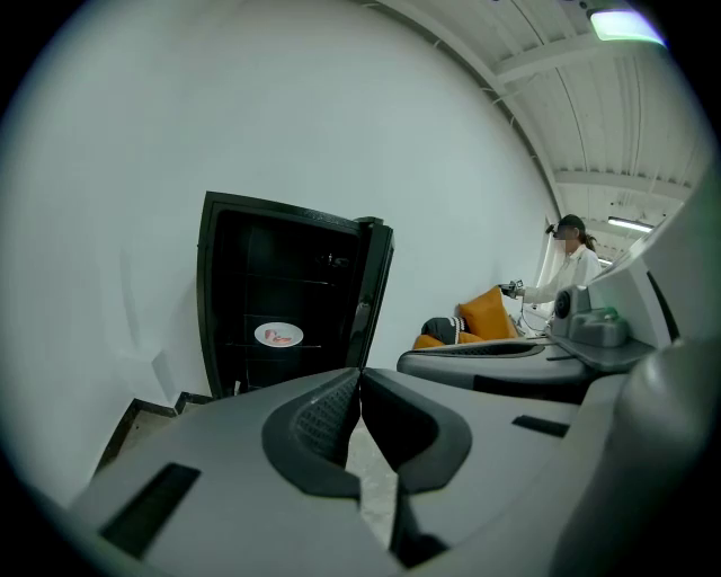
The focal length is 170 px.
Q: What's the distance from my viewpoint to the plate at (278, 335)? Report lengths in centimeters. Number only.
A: 52.7
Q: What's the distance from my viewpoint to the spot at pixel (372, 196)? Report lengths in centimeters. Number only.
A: 74.6
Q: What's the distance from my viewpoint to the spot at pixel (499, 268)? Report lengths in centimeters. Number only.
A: 139.6
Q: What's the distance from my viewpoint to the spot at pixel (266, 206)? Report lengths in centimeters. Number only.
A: 30.6
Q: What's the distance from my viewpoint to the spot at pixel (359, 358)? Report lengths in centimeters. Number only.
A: 44.5
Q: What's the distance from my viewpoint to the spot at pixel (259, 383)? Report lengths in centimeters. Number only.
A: 72.0
